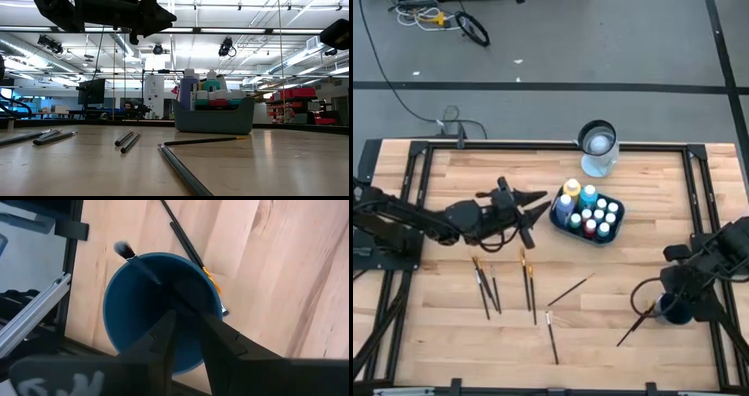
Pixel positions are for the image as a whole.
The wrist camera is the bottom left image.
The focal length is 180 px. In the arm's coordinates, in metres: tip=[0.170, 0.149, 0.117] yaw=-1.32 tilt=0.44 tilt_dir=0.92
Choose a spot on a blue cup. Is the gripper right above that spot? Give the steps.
Blue cup: pixel (123, 316)
Where the gripper would land: (208, 311)
Offset right in the image: about -0.052 m
Offset up in the image: about 0.005 m, after correcting for the viewing angle (in raw pixels, the point is below the landing spot)
Image right, in the arm's axes = (cos(yaw), sin(yaw)) = (cos(-1.32), sin(-1.32)) = (0.248, -0.969)
Image up, in the arm's axes = (-sin(yaw), cos(yaw)) = (0.969, 0.248)
Move = offset right * image right + offset up * image up = -0.052 * (0.248, -0.969) + 0.005 * (0.969, 0.248) = (-0.008, 0.052) m
New position = tip + move = (0.170, 0.149) + (-0.008, 0.052) = (0.162, 0.201) m
Length of the move = sqrt((-0.008)^2 + 0.052^2) = 0.053 m
Lined up (within 0.02 m)? 0.053 >= 0.02, so no
